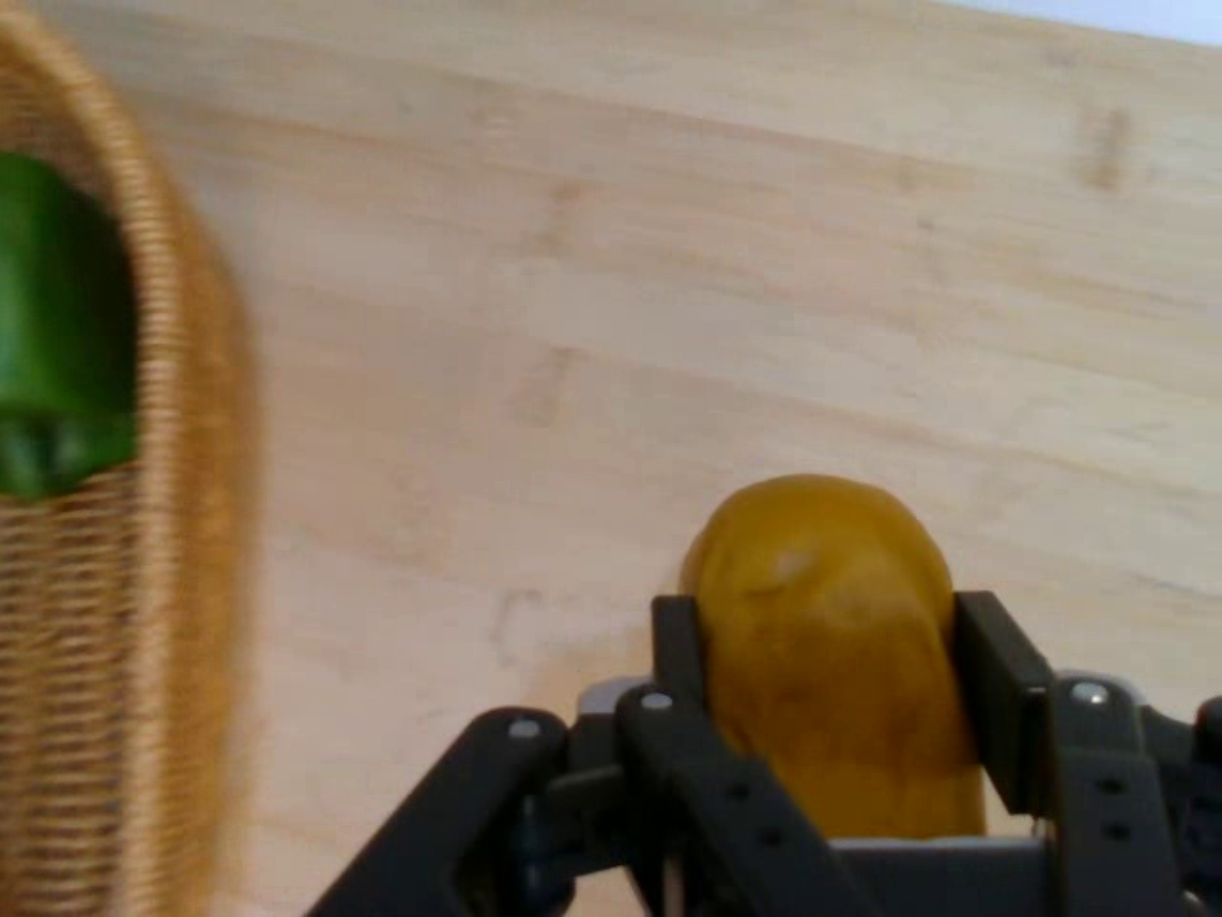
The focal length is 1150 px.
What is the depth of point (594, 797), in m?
0.132
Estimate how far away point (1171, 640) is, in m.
0.290
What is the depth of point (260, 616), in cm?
33.4
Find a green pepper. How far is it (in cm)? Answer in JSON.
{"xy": [58, 325], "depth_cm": 29.4}
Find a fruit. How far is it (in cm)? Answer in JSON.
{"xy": [823, 642], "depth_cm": 16.4}
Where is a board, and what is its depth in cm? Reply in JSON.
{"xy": [671, 287], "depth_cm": 32.9}
